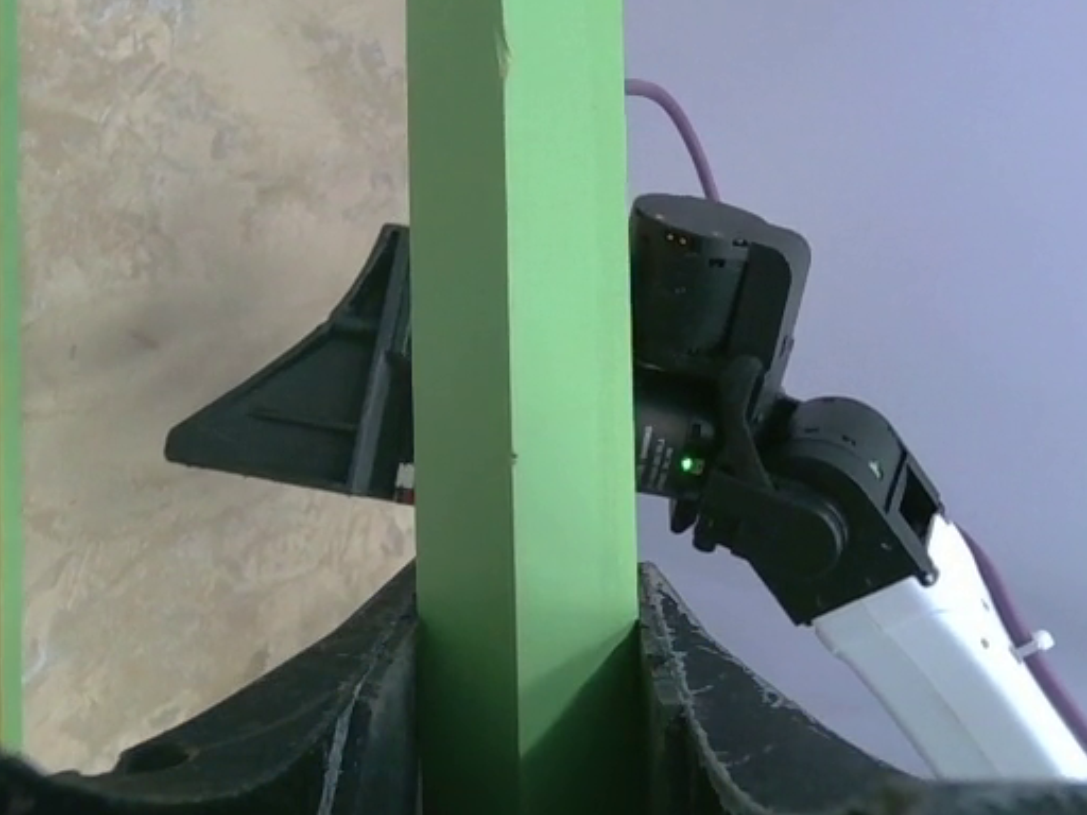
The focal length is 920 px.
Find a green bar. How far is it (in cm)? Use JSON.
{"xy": [519, 192], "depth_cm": 10.4}
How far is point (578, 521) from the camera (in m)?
0.106
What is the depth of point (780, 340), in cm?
33.8
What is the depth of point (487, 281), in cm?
10.5
